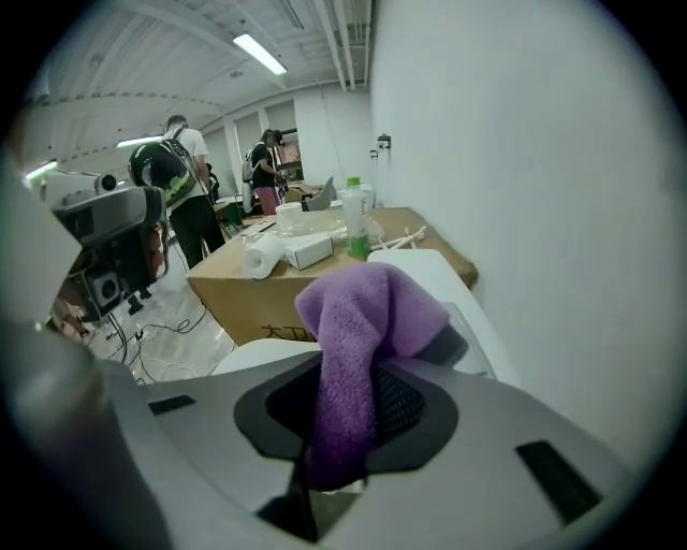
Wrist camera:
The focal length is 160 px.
- distance camera the surface at (203, 291)
[A] 19 centimetres
[B] 200 centimetres
[C] 92 centimetres
[D] 42 centimetres
- D
- Report the point-to-point distance between the surface at (422, 304) and the surface at (275, 241).
[A] 20 centimetres
[B] 11 centimetres
[C] 37 centimetres
[D] 67 centimetres
- C
- camera to the surface at (230, 219) longer than camera to the surface at (422, 304)?
[A] Yes
[B] No
- A
- How distant is the surface at (203, 291) from the surface at (230, 219)?
[A] 86 centimetres
[B] 225 centimetres
[C] 140 centimetres
[D] 364 centimetres
- D
- Ranking the surface at (386, 294) and the surface at (488, 240) by distance from the camera, which comes out farther?
[A] the surface at (488, 240)
[B] the surface at (386, 294)
- A
- How distant is the surface at (202, 270) from the surface at (386, 294)?
[A] 56 centimetres
[B] 37 centimetres
- A
- Tell me the distance from the viewpoint to the surface at (202, 270).
[A] 6 centimetres
[B] 22 centimetres
[C] 40 centimetres
[D] 12 centimetres
- C
- At what distance from the camera does the surface at (275, 241) appear?
[A] 9 centimetres
[B] 37 centimetres
[C] 15 centimetres
[D] 24 centimetres
- B
